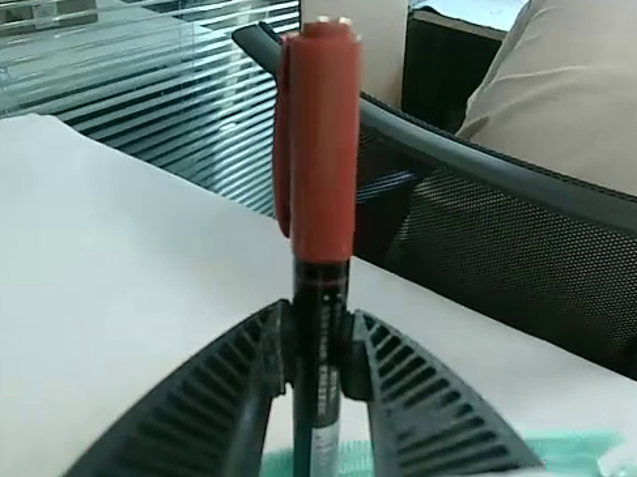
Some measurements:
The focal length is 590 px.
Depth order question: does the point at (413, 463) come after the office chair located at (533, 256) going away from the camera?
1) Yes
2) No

2

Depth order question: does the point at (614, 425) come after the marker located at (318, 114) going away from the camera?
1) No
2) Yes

2

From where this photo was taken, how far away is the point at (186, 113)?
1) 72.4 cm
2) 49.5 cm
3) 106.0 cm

3

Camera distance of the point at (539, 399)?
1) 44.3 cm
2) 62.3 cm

1

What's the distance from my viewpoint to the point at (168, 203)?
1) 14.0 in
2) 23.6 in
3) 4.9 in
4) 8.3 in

2

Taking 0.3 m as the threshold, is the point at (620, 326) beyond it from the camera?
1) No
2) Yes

2

